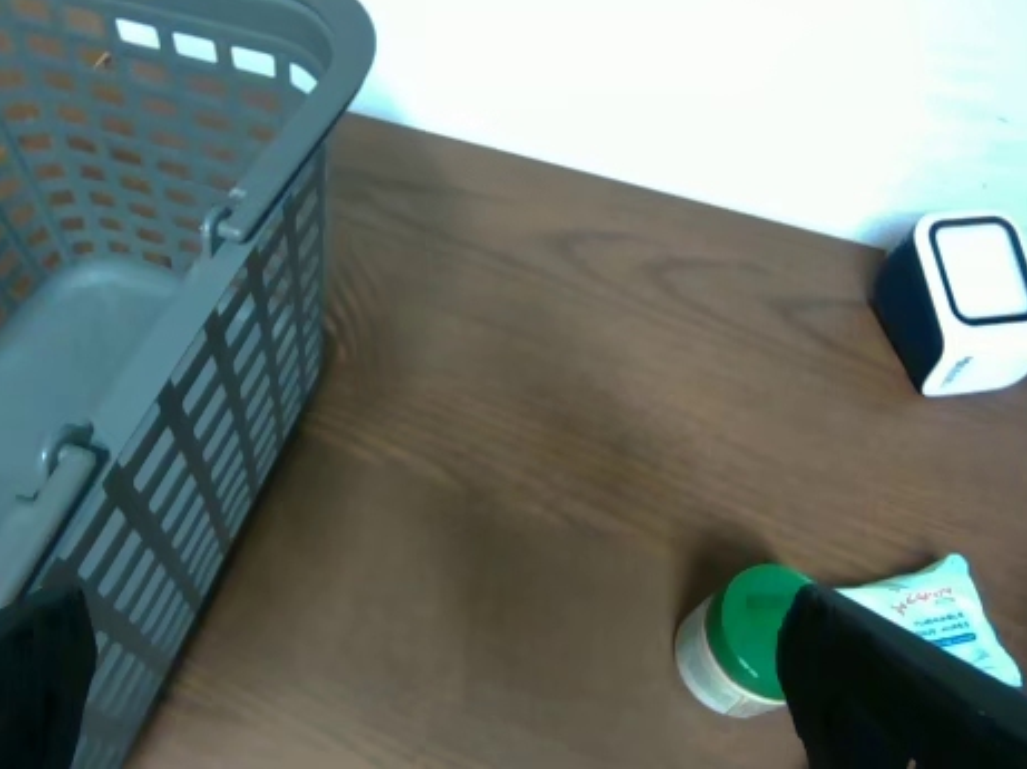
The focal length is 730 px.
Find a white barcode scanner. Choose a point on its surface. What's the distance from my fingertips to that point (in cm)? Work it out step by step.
Where the fingertips would meet: at (424, 624), depth ≈ 9.5 cm
White barcode scanner: at (956, 297), depth ≈ 52.2 cm
Forward = object depth - fingertip depth = 52.2 - 9.5 = 42.7 cm
Right of the fingertips ≈ 38.3 cm
Down from the fingertips ≈ -8.5 cm
Straight-line distance = √(forward² + right² + down²) = √(42.7² + 38.3² + (-8.5)²) = 58.0 cm
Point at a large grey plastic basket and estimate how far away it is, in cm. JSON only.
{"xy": [21, 166], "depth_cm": 46.9}
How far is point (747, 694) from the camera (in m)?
0.380
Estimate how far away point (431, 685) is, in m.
0.434
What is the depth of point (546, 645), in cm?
44.8
